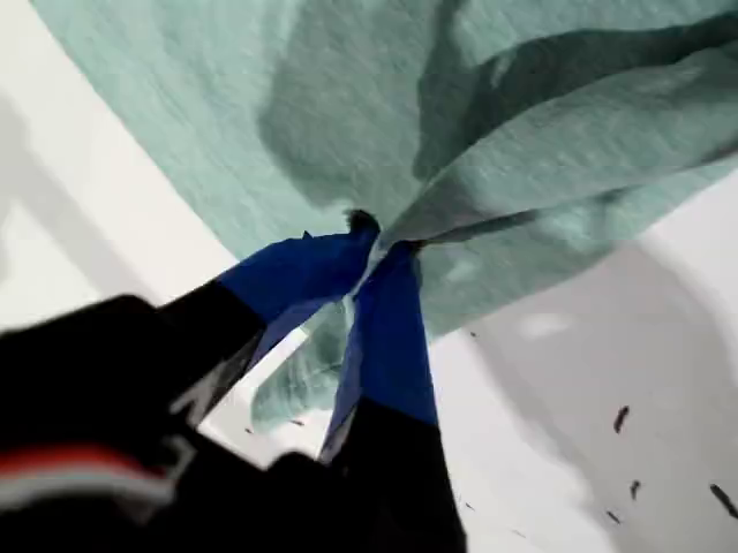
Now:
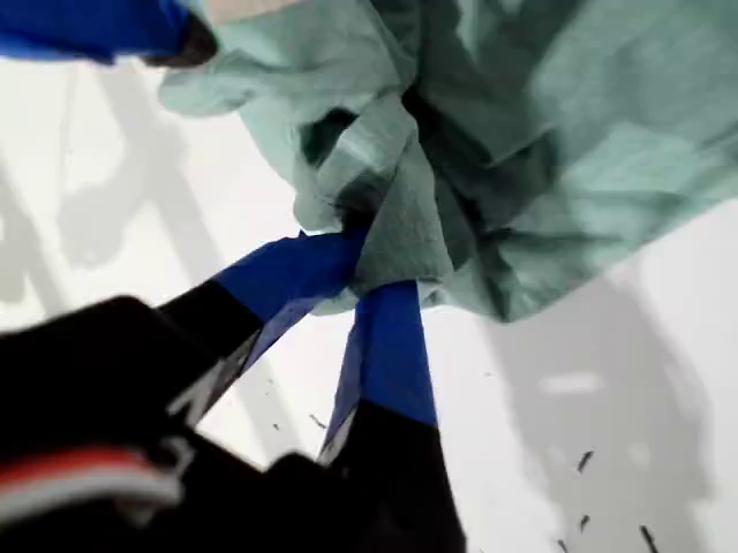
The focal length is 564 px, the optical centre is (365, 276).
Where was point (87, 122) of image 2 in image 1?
out of view
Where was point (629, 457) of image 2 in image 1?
[678, 405]
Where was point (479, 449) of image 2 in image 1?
[480, 423]
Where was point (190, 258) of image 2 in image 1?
[84, 260]
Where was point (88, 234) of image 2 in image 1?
out of view
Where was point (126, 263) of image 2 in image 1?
[27, 280]
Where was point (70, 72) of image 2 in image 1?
out of view
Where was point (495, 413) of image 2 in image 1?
[487, 377]
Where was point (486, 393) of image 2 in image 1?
[468, 355]
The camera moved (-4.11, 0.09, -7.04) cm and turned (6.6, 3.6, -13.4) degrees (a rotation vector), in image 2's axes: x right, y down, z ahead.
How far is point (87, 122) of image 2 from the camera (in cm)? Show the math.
In image 1: out of view, so can't triangulate
Estimated depth ≈ 31.8 cm
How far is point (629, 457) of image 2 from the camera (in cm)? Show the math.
In image 1: (678, 405)
Lens distortion: small
With the camera's turn undone = (678, 405) rotated by (-6.6, -3.6, 13.4) degrees = (599, 537)
Parallax in y = 537 − 457 = 80 px
Pixels from centre = 537 − 276 = 261 px
Depth = (focal length × move down − pixels from centre × move ahead) / parallax = (564 × 0.09 − 261 × (-7.04)) / 80 = (50.76 − (-1837.44)) / 80 = 1888.2 / 80 = 23.6 cm
